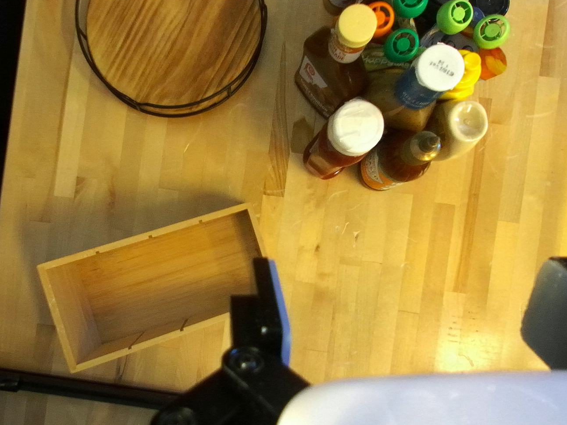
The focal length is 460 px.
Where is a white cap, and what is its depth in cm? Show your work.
Pixel: (356, 121)
Endpoints: (335, 148), (376, 107)
Size in the image = sqrt((376 - 335)^2 + (148 - 107)^2) = 58 px
True size: about 5.8 cm
Depth = focal length * true size / size in the image = 460 * 5.8 / 58 = 46.0 cm
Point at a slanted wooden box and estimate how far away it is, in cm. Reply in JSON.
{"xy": [137, 290], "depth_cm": 61.4}
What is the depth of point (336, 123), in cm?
46.6
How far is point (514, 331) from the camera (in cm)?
60.5
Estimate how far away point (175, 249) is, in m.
0.612
